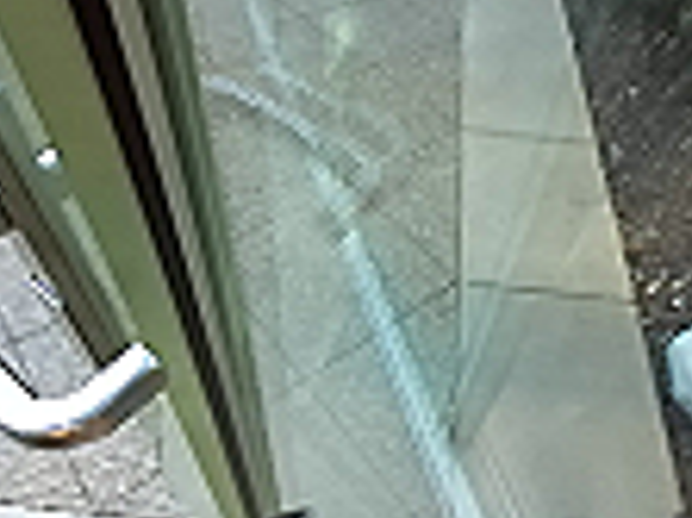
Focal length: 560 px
10 cm: is the surface at (158, 302) farther than that from the camera? -> yes
Tell me which of the surface at (146, 71) and the surface at (134, 390) sits nearer to the lens. -> the surface at (146, 71)
Determine the distance from the surface at (134, 390) to the surface at (96, 28). Report lengths in centimeters. -> about 21.1 cm
Find the depth of the surface at (165, 171). Report lengths in centimeters. -> about 26.1 cm
between the surface at (134, 508) and the surface at (40, 28) which is further from camera -> the surface at (134, 508)
Camera distance of the surface at (96, 28)? Report lengths in centimeters. -> about 20.3 cm
